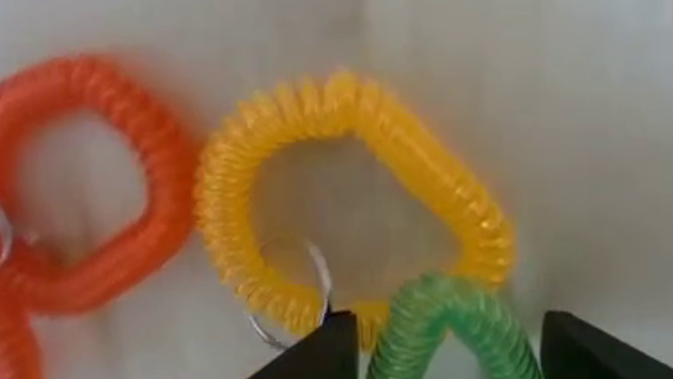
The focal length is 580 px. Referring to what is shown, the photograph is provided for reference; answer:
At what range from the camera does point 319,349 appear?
8.6 centimetres

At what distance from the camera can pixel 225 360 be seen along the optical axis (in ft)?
0.425

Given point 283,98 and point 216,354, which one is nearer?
point 283,98

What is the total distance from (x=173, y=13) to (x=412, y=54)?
0.144 ft

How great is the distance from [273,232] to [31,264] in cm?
5.3

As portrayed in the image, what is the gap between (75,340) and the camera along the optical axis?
0.138 meters

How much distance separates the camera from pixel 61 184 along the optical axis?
12.3cm

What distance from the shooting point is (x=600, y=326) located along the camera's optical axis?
0.107m

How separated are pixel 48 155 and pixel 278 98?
0.053m

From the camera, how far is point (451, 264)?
10.9cm

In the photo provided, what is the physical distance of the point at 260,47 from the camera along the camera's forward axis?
107 millimetres

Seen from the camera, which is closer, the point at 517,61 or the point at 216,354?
the point at 517,61

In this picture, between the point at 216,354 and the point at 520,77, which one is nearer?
the point at 520,77

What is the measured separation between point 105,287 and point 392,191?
6.2 cm

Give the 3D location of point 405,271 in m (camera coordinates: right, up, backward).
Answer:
(0.014, -0.016, -0.112)

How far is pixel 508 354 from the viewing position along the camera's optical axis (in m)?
0.101

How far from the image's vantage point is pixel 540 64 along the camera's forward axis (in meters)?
0.096

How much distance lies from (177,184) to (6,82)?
0.123ft

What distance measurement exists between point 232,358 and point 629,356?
0.277ft

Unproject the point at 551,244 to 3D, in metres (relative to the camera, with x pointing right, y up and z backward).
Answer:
(0.041, -0.010, -0.105)

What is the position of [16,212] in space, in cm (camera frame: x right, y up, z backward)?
(-6.6, -0.5, -12.6)
